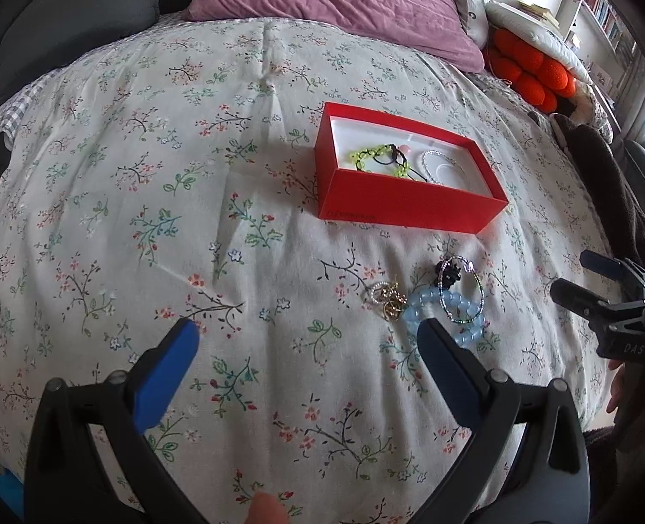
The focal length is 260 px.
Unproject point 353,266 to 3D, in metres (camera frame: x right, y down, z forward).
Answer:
(0.023, 0.004, 0.194)

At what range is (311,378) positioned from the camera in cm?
15.3

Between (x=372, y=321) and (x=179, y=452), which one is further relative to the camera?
(x=372, y=321)

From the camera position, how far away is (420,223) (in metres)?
0.223

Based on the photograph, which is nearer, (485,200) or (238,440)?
(238,440)

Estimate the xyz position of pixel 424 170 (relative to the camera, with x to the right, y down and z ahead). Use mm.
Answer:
(95, -83, 218)

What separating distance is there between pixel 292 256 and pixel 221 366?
9.0 centimetres

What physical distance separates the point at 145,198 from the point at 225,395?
0.540ft

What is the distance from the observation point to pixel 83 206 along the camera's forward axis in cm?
16.2

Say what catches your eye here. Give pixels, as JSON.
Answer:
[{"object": "green bracelet", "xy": [381, 158]}, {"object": "pale blue beaded bracelet", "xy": [462, 316]}]

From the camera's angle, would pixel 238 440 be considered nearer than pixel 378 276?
Yes

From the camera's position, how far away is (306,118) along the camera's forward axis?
259 millimetres

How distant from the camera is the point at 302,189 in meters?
0.217

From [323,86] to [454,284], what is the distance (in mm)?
286

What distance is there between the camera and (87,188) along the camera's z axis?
169 millimetres

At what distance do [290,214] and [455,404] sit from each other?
17.2 cm

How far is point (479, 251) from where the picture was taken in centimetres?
23.1

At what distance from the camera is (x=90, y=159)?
18.6 cm
